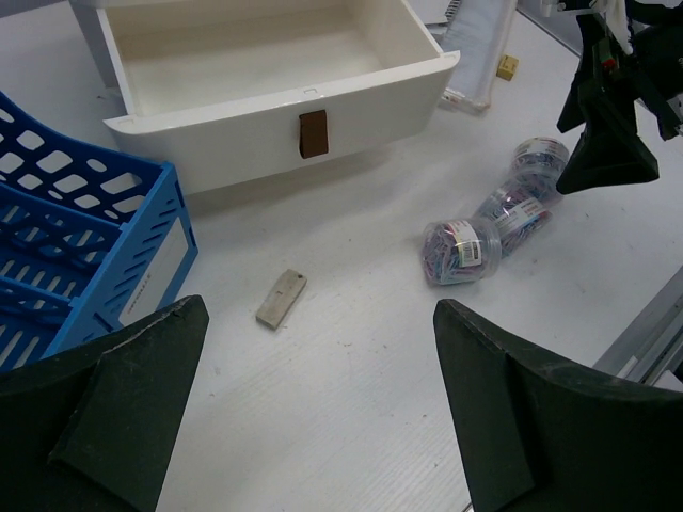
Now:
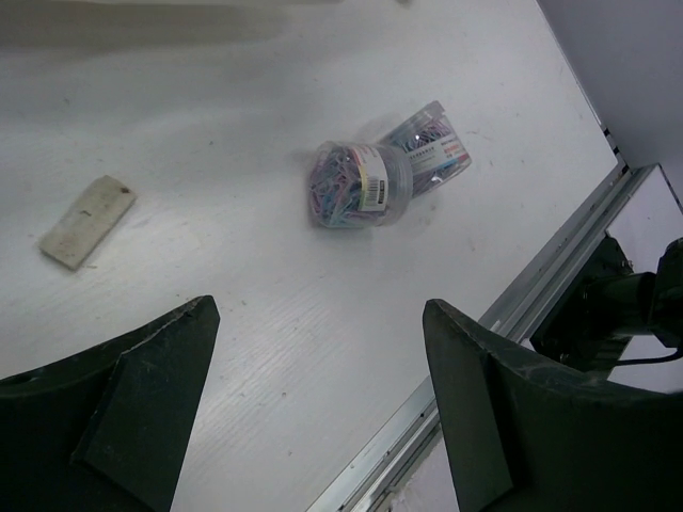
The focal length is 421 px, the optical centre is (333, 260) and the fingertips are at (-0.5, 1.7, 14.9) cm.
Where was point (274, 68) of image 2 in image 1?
[386, 183]
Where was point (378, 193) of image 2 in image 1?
[472, 251]
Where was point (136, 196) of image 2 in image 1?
[307, 279]
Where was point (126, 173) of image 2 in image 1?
[300, 266]
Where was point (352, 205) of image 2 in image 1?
[455, 264]
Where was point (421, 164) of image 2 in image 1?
[508, 226]
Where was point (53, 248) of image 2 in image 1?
[263, 315]
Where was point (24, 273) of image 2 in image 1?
[248, 333]
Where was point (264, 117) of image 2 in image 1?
[383, 217]
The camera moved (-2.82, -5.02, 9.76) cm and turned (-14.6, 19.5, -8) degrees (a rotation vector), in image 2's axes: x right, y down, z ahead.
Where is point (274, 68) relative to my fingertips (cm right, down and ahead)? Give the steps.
In image 1: (386, 183)
Lens distortion: small
Without the rotation = (386, 183) rotated by (14.6, -19.5, 8) degrees = (259, 60)
Parallax in x = 259 - 274 = -15 px
Pixels from centre = 259 - 333 = -74 px
Depth = (focal length × move right - pixels from centre × move ahead) / parallax = (421 × (-2.82) - (-74) × 9.76) / (-15) = (-1187.22 - (-722.24)) / (-15) = -464.98 / (-15) = 31.0 cm
Right of the camera = (x - centre x) × depth / focal length = (274 - 333) × 31.0 / 421 = -4.3 cm
Down from the camera = (y - centre y) × depth / focal length = (68 - 260) × 31.0 / 421 = -14.1 cm
From the fingertips = (right, down, depth) - fingertips = (-4.3, -14.1, 31.0) - (-0.5, 1.7, 14.9) = (-3.8, -15.8, 16.1) cm
Would the fingertips close on that exact spot? no
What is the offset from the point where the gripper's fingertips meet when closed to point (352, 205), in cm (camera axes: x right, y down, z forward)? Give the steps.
In image 1: (455, 264)
Lens distortion: small
Without the rotation = (455, 264) rotated by (14.6, -19.5, 8) degrees = (315, 163)
Parallax in y = 163 - 205 = -42 px
Pixels from centre = 163 - 260 = -97 px
Depth = (focal length × move down - pixels from centre × move ahead) / parallax = (421 × (-5.02) - (-97) × 9.76) / (-42) = (-2113.42 - (-946.72)) / (-42) = -1166.7 / (-42) = 27.8 cm
Right of the camera = (x - centre x) × depth / focal length = (352 - 333) × 27.8 / 421 = 1.3 cm
Down from the camera = (y - centre y) × depth / focal length = (205 - 260) × 27.8 / 421 = -3.6 cm
From the fingertips = (right, down, depth) - fingertips = (1.3, -3.6, 27.8) - (-0.5, 1.7, 14.9) = (1.8, -5.3, 12.9) cm
Would the fingertips close on that exact spot? no
